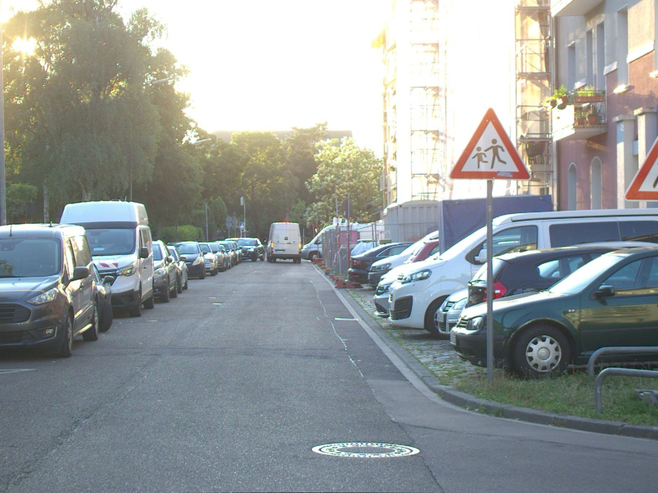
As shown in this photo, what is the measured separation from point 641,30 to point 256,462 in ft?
92.6

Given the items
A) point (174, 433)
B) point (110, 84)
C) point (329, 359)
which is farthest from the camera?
point (110, 84)

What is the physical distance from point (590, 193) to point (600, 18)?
5.47m

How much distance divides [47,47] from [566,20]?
26.9m

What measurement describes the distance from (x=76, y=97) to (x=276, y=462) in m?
51.0

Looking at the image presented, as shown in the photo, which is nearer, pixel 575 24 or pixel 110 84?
pixel 575 24

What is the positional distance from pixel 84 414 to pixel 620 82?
28.1 meters

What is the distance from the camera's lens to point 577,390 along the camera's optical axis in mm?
14055

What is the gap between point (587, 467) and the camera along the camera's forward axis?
31.8 ft

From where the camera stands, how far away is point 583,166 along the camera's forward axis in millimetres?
42235

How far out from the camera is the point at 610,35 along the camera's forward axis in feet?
126

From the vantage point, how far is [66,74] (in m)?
59.6

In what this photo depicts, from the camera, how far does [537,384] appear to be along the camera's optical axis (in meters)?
14.4

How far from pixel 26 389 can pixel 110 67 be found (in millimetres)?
45709

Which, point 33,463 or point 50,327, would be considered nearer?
point 33,463

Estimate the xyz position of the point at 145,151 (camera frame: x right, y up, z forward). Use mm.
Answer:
(-8197, 4216, 62787)

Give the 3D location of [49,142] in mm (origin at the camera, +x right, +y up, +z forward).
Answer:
(-13843, 5113, 69678)

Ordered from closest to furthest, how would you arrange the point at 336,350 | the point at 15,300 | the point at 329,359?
the point at 15,300 → the point at 329,359 → the point at 336,350

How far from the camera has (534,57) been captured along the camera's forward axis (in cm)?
4300

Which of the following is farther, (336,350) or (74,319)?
(336,350)

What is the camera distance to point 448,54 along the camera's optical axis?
68.3 meters

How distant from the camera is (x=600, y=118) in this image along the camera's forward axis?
37.1 metres

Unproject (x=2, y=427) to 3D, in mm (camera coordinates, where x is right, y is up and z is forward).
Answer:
(-2724, -1500, 11718)
